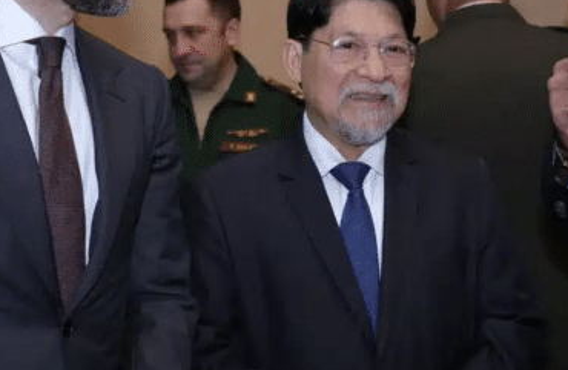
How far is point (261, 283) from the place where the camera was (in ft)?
7.98

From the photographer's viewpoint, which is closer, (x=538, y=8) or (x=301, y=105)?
(x=301, y=105)

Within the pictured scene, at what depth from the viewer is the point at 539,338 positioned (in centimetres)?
254

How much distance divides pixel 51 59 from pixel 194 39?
231 cm

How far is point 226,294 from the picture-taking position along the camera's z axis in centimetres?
243

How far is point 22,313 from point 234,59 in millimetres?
2521

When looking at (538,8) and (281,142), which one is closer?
(281,142)

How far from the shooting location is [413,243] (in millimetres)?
2435

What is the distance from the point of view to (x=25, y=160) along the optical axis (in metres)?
2.05

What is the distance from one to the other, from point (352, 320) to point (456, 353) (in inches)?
9.0

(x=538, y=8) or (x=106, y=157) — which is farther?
(x=538, y=8)

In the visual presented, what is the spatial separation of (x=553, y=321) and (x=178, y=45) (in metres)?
1.79

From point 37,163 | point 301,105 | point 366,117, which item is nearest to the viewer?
point 37,163

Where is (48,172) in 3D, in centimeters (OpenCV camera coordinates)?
(-36, -2, 210)

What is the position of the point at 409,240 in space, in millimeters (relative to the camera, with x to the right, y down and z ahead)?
(225, 100, 2431)

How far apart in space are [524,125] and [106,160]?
4.25 ft

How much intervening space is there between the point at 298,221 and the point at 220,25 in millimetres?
2123

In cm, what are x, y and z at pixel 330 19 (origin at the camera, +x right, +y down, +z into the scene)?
(9, -31, 254)

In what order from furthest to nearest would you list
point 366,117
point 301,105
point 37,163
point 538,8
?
1. point 538,8
2. point 301,105
3. point 366,117
4. point 37,163

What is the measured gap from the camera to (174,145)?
7.72 feet

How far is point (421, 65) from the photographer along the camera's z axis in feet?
10.6

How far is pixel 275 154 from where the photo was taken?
2.52 m

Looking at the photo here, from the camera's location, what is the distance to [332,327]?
238cm
